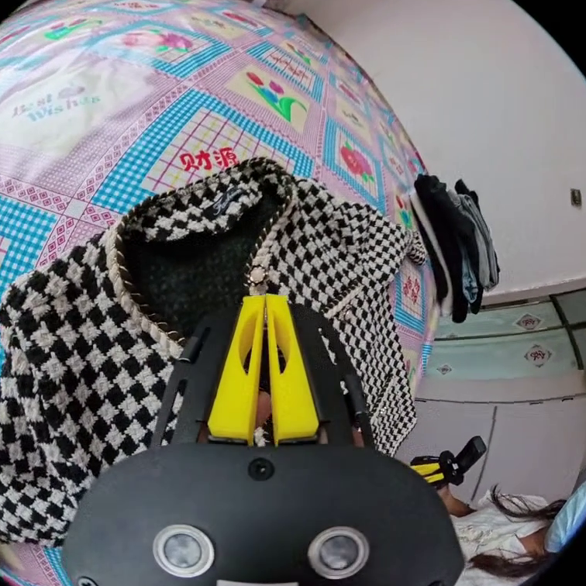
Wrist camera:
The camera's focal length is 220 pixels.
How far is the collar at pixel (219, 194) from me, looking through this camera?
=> 202mm
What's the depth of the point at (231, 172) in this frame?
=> 212mm
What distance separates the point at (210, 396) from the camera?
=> 66mm
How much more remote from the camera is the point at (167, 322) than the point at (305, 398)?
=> 83mm
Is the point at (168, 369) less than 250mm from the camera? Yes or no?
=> yes
